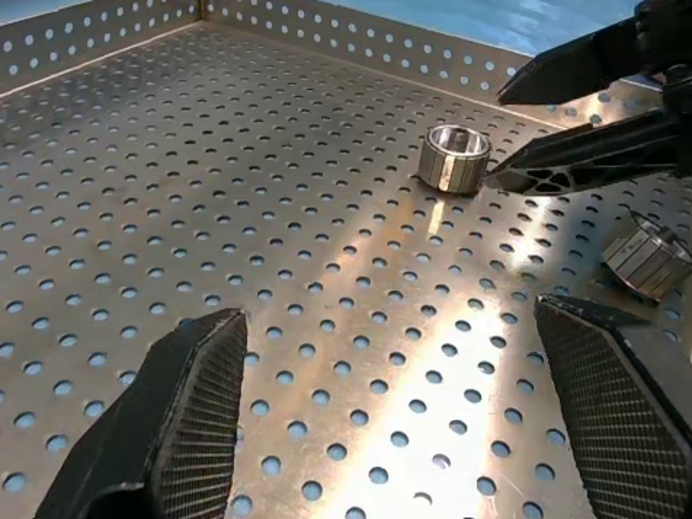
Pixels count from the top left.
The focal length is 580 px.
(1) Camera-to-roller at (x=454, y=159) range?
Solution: 28.3 cm
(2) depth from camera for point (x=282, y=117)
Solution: 34.4 cm
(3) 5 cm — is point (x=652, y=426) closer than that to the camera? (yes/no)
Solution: No
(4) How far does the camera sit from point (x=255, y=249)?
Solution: 25.2 cm
